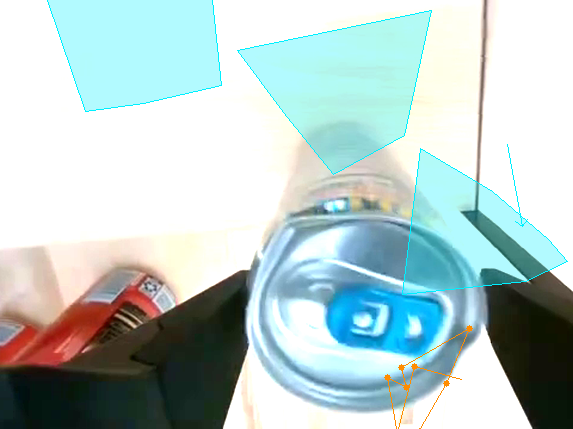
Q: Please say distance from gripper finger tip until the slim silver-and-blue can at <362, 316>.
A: 2.0 centimeters, roughly.
